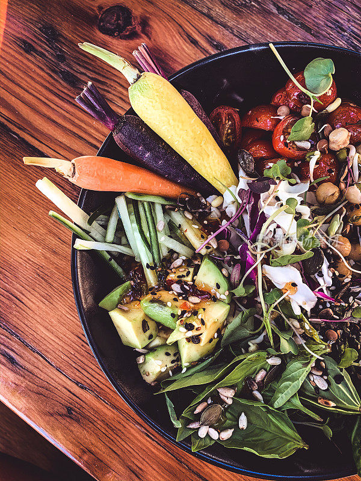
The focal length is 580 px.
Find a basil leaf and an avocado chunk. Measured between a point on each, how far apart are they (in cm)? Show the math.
Basil leaf: pixel (261, 430), depth ~ 29.9 cm
Avocado chunk: pixel (201, 323), depth ~ 29.7 cm
Gap across the image ~ 6.3 cm
Depth gap = 29.9 - 29.7 = 0.2 cm
Total distance = sqrt(gap across the image**2 + depth gap**2) = sqrt(6.3**2 + 0.2**2) = 6.3 cm
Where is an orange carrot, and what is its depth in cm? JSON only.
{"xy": [110, 175], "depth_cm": 31.6}
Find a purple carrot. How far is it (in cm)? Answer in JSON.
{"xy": [142, 142], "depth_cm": 31.4}
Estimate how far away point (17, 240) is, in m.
0.354
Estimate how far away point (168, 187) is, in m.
0.331
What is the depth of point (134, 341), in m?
0.306
